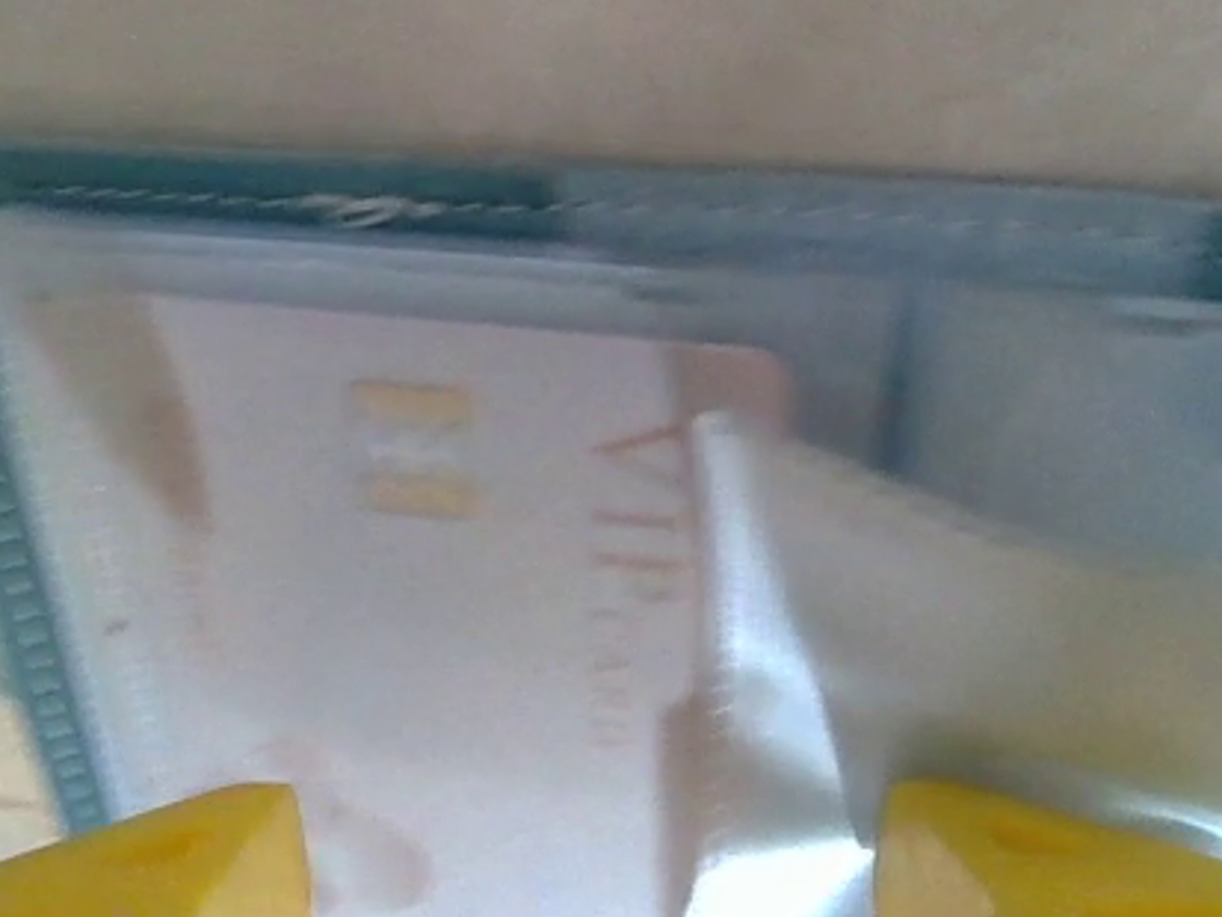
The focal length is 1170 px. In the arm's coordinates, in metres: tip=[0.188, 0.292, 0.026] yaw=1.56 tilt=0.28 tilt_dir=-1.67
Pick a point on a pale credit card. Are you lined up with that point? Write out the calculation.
Pale credit card: at (442, 548)
Spot straight below the gripper: (625, 748)
Gap right in the picture ≈ -0.015 m
Gap up in the picture ≈ 0.018 m
Picture right, in the arm's axes = (cos(yaw), sin(yaw)) = (cos(1.56), sin(1.56)) = (0.011, 1.000)
Picture up, in the arm's axes = (-sin(yaw), cos(yaw)) = (-1.000, 0.011)
Move = gap right × picture right + gap up × picture up = -0.015 × (0.011, 1.000) + 0.018 × (-1.000, 0.011) = (-0.018, -0.015) m
New position = tip + move = (0.188, 0.292) + (-0.018, -0.015) = (0.170, 0.277) m
Length of the move = √((-0.018)² + (-0.015)²) = 0.023 m
Lined up (within 0.02 m)? 0.023 ≥ 0.02, so no
